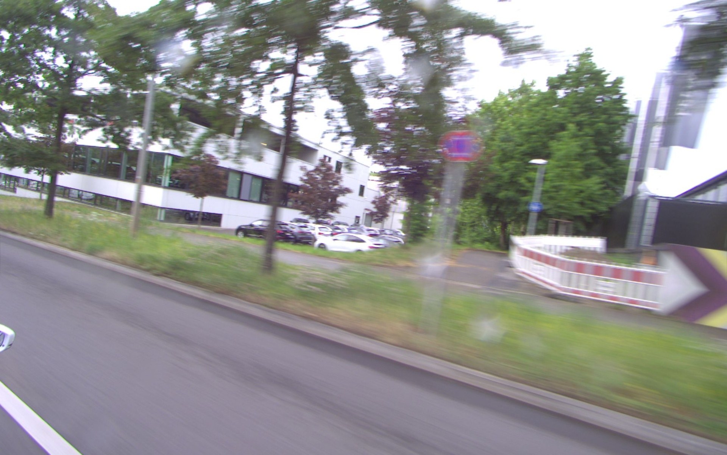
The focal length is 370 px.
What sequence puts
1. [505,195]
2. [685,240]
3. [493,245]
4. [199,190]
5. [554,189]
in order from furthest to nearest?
[493,245] → [199,190] → [505,195] → [554,189] → [685,240]

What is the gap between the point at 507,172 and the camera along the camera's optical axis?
2115 centimetres

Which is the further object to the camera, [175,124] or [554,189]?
[554,189]

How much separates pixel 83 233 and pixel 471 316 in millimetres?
11282

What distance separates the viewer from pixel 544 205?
718 inches

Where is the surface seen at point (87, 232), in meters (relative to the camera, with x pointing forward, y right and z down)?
(11.85, -8.82, -0.15)

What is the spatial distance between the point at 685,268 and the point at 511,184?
13.2 metres

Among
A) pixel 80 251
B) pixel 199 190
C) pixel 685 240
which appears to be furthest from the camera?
pixel 199 190

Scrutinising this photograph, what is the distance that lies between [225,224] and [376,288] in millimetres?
30520

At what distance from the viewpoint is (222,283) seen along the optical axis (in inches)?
279

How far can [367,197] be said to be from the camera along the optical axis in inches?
2520

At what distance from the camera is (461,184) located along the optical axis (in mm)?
20960

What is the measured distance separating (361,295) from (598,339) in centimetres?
361

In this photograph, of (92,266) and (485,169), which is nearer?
(92,266)

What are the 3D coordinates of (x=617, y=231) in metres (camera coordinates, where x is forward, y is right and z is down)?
(17.43, 11.76, -0.29)

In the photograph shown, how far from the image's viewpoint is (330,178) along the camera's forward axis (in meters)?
26.0

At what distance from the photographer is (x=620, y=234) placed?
16.6 meters

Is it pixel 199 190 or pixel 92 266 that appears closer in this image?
pixel 92 266

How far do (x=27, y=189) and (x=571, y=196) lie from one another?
170 feet

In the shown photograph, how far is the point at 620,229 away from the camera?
16.6 metres

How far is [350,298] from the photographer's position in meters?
6.50

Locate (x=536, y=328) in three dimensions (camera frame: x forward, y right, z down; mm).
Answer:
(5883, 2694, 1369)

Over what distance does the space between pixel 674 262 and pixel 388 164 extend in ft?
29.6
